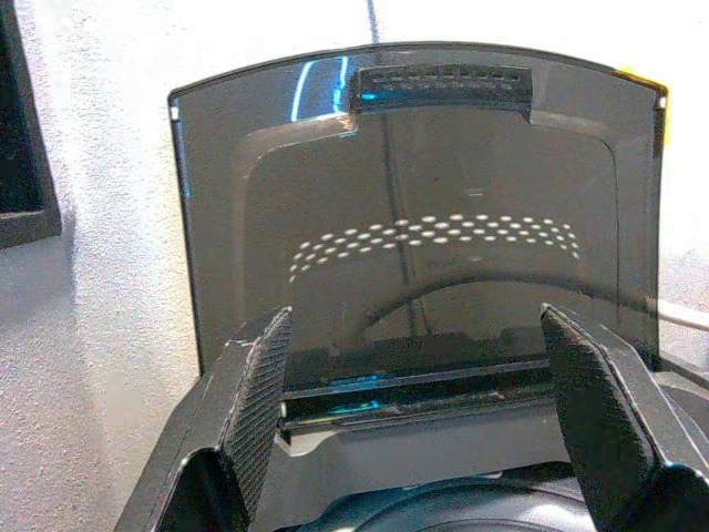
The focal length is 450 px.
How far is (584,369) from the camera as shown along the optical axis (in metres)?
0.087

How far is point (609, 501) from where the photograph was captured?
76 millimetres

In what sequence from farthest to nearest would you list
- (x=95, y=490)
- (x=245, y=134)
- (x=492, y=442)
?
1. (x=95, y=490)
2. (x=492, y=442)
3. (x=245, y=134)

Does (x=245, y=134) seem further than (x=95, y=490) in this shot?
No

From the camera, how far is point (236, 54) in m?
0.487

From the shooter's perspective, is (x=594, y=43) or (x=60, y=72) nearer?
(x=60, y=72)

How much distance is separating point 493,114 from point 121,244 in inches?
16.27

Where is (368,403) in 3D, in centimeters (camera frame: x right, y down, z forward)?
(1.0, 12.4, 39.9)

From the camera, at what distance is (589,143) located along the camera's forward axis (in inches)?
15.76

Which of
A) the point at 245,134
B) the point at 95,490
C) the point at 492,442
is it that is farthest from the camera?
the point at 95,490

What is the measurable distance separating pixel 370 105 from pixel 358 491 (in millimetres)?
333

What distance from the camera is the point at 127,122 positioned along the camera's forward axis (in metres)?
0.480

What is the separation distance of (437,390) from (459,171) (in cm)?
19.7

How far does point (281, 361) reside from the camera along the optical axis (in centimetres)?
9.8

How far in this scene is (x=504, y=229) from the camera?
406mm

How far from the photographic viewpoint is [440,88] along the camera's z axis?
36.8cm

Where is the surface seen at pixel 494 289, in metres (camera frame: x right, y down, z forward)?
(0.129, 0.024, 0.419)

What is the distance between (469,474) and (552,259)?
215mm

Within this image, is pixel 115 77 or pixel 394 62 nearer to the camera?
pixel 394 62

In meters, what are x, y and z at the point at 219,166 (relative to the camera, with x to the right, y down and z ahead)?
(-0.108, -0.077, 0.354)

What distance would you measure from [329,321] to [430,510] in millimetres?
231

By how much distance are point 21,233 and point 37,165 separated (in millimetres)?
75

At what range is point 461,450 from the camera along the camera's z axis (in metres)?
0.409
